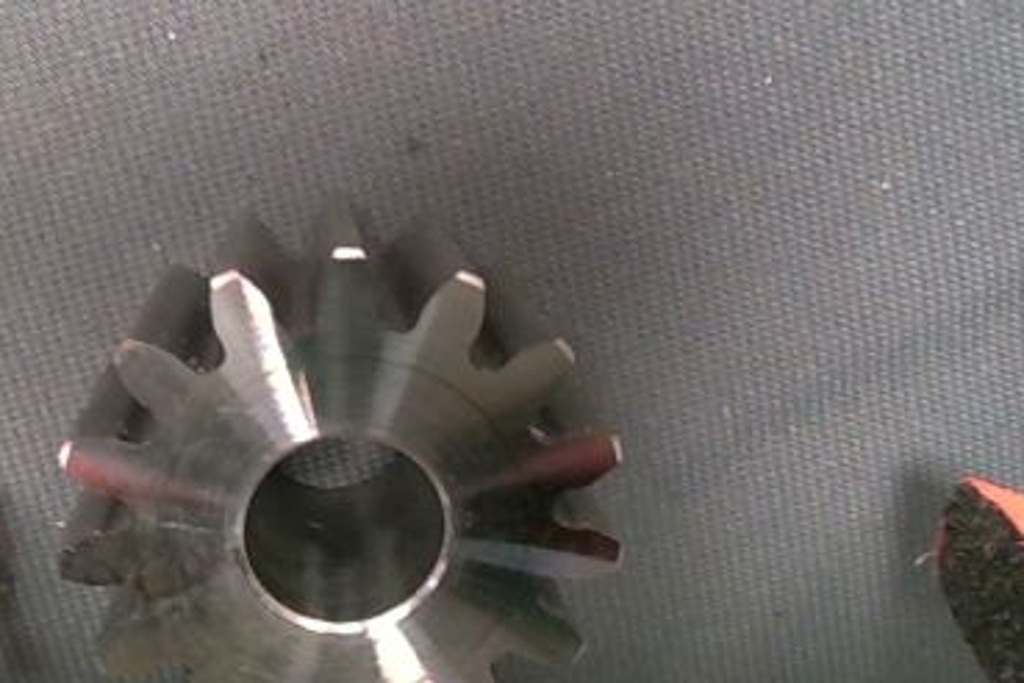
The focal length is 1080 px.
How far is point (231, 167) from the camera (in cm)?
9.4
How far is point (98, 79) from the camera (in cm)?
9.1
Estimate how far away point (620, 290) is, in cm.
10.0
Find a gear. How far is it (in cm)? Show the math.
Location: (281, 387)
Endpoints: (134, 332), (500, 655)
Span in pixels = √((500 − 134)² + (655 − 332)²) = 488 px
Actual span ≈ 3.7 cm
Depth = focal length × actual span ÷ span in pixels = 1080 × 3.7 ÷ 488 = 8.2 cm
